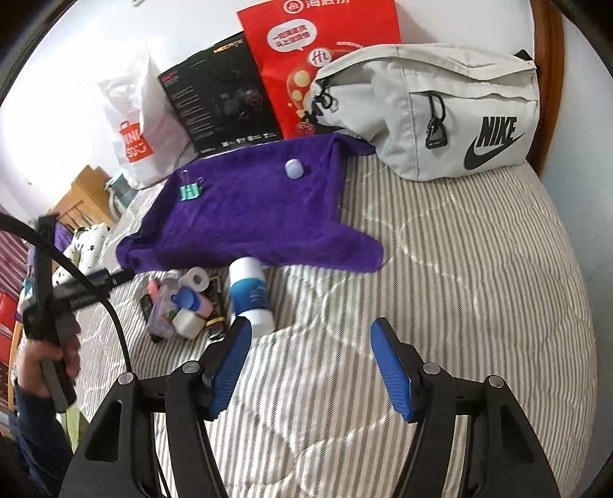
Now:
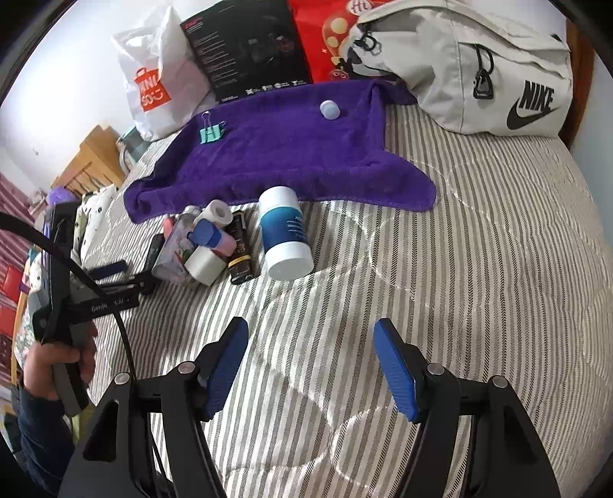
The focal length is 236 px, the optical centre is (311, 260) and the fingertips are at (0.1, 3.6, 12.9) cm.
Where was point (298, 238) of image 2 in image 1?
[260, 306]
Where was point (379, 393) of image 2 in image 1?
[330, 428]
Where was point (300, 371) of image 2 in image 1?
[267, 410]
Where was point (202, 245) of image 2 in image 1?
[185, 308]
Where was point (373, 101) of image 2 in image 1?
[332, 160]
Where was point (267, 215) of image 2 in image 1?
[235, 285]
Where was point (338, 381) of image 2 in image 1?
[297, 418]
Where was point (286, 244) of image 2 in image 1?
[251, 311]
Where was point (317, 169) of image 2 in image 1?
[273, 246]
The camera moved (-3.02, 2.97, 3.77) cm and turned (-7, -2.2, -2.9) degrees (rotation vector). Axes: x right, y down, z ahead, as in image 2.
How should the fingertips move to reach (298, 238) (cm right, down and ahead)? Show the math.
In image 1: (260, 306)
Lens distortion: small
Corrected for the turn = (260, 306) rotated by (7, 2.2, 2.9) degrees = (269, 274)
Parallax in y = 274 - 238 = 36 px
Pixels from centre = 274 - 260 = 14 px
Depth = (focal length * move down - pixels from centre * move ahead) / parallax = (236 * 2.97 - 14 * 3.77) / 36 = (700.92 - 52.78) / 36 = 648.14 / 36 = 18.0 cm
Right of the camera = (x - centre x) * depth / focal length = (298 - 311) * 18.0 / 236 = -1.0 cm
Down from the camera = (y - centre y) * depth / focal length = (238 - 260) * 18.0 / 236 = -1.7 cm
Offset = (right, down, depth) - fingertips = (-1.0, -1.7, 18.0) - (0.1, 3.6, 12.9) = (-1.1, -5.3, 5.1) cm
Would closing now pinch that exact spot? no
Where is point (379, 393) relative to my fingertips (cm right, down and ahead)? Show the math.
In image 1: (330, 428)
Lens distortion: too large to triangulate
Estimated depth: about 13.7 cm
Right of the camera: about 4.6 cm
Down from the camera: about 9.0 cm
Offset = (right, down, depth) - fingertips = (4.6, 9.0, 13.7) - (0.1, 3.6, 12.9) = (4.5, 5.4, 0.8) cm
Would closing now pinch that exact spot? no
